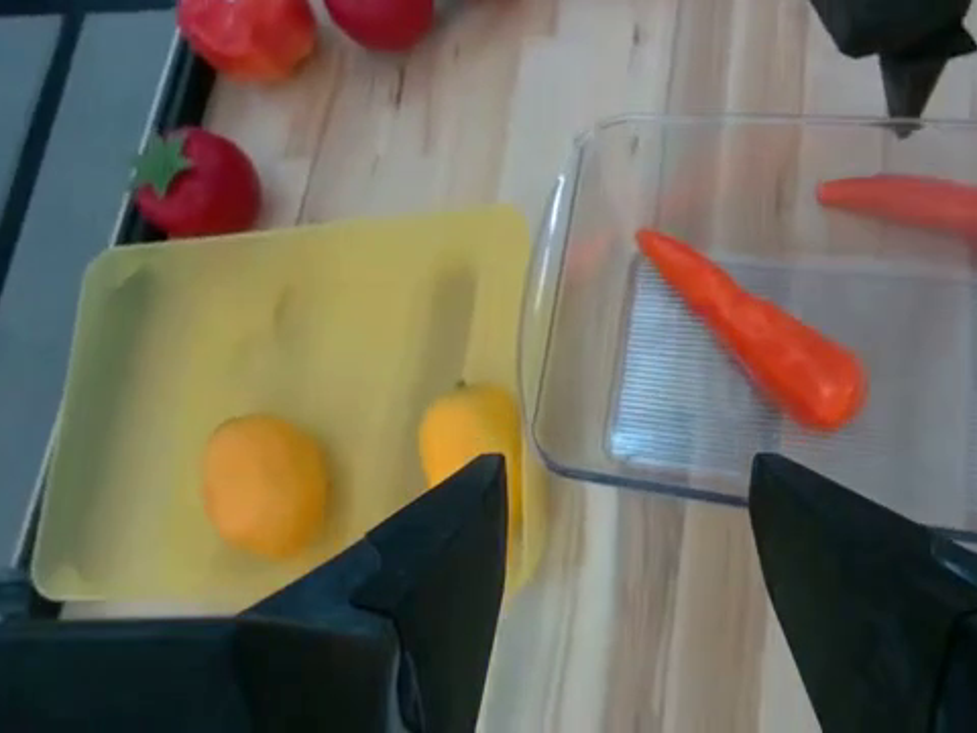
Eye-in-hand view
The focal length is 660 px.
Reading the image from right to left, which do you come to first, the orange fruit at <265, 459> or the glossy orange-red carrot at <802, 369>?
The glossy orange-red carrot.

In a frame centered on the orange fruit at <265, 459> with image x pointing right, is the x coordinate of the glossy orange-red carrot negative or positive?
Positive.

